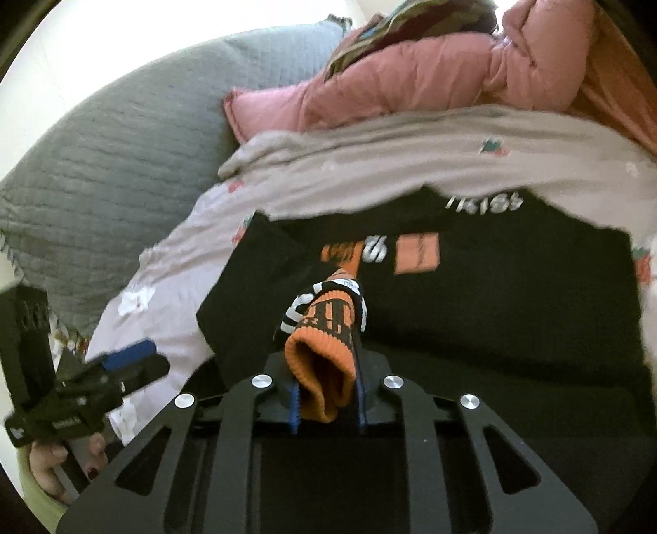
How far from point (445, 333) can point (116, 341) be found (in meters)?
0.507

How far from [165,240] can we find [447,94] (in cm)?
69.3

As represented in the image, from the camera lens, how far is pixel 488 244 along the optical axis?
20.5cm

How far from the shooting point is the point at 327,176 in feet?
1.442

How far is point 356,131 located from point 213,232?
0.367m

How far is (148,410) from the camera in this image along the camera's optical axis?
0.197 meters

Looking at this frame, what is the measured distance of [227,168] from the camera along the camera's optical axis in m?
0.636

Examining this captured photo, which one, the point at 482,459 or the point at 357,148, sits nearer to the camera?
the point at 482,459

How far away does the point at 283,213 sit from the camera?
1.337ft

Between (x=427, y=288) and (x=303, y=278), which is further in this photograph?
(x=303, y=278)

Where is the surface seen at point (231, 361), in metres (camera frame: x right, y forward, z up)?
(-0.086, 0.203, -0.084)

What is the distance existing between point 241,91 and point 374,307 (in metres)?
0.906

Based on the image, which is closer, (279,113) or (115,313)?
(115,313)

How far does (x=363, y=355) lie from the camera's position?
0.092 meters

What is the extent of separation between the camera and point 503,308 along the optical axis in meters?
0.154

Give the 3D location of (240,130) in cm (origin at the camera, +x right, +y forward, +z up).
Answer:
(-28.0, 69.1, 43.7)

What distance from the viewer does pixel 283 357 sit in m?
0.094
